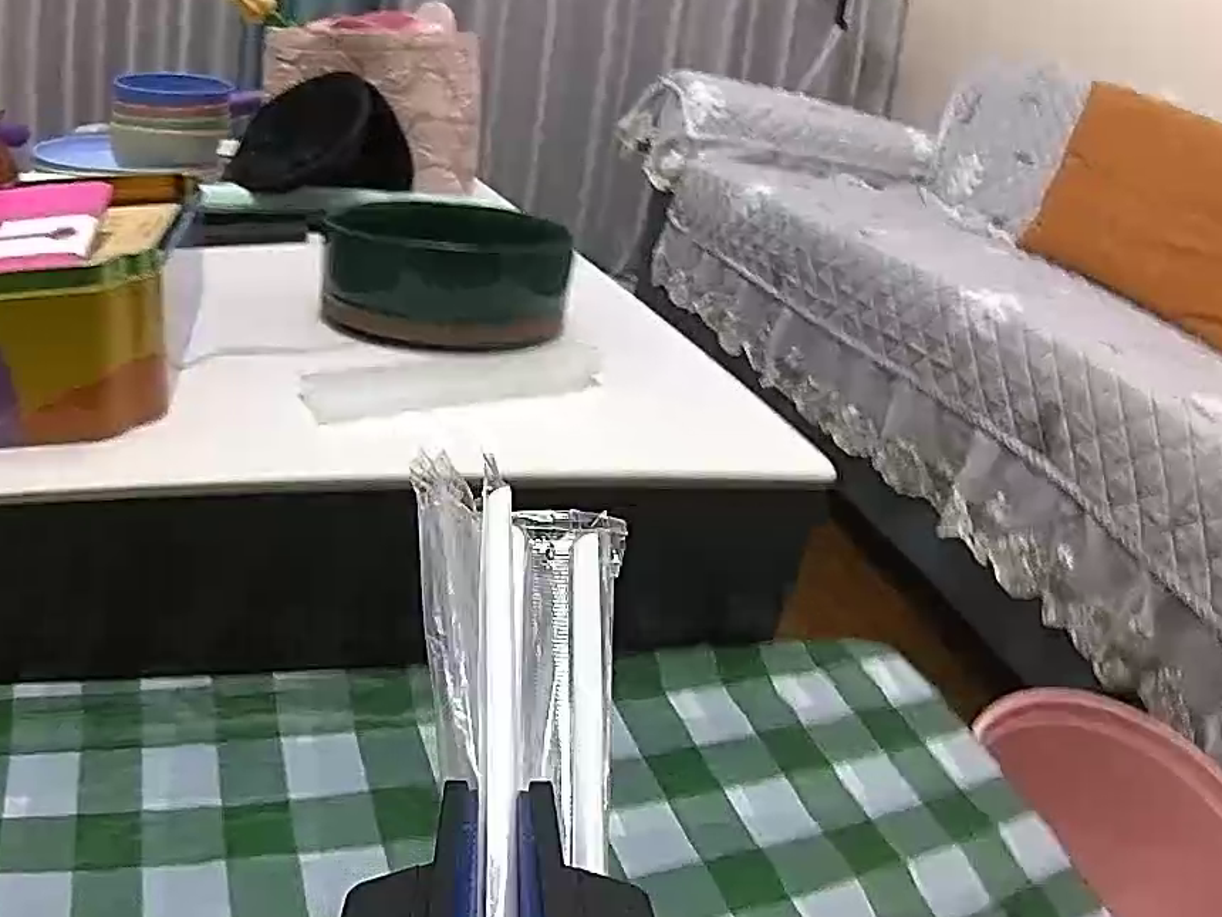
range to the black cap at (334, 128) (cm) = 63.1
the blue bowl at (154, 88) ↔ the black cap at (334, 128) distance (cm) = 20.6
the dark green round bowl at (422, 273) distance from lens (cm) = 42.0
